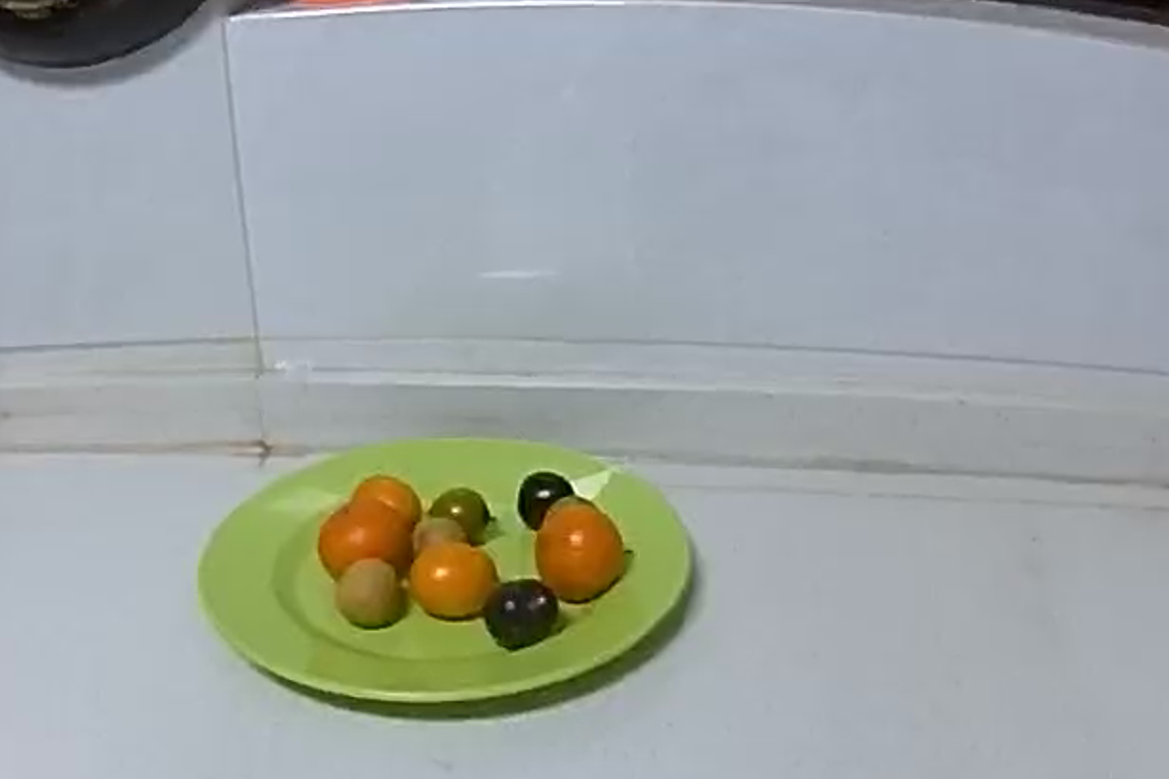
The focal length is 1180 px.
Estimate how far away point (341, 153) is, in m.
0.59
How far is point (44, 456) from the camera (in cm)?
69.3
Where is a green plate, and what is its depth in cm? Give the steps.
Pixel: (267, 593)
Opposite edges: (198, 572), (690, 572)
Size in pixels = 690 - 198 = 492 px
Actual size ~ 22.1 cm
Depth = focal length * actual size / size in pixels = 1180 * 22.1 / 492 = 53.0 cm
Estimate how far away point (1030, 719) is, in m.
0.43
